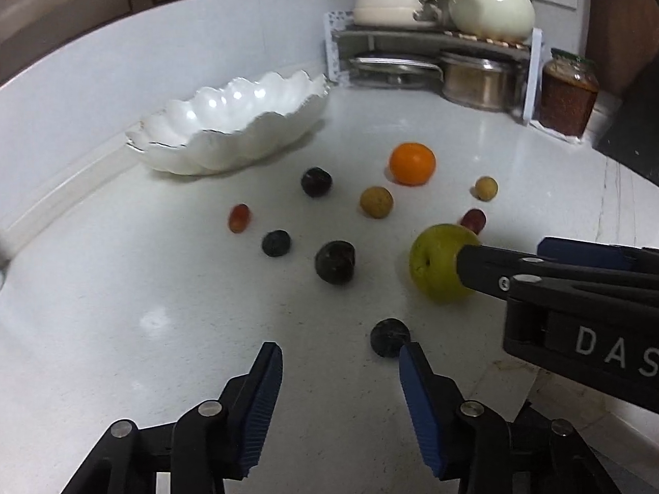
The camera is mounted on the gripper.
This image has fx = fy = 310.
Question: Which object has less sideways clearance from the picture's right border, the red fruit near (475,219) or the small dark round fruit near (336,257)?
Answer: the red fruit

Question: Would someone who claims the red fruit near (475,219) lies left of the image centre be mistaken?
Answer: yes

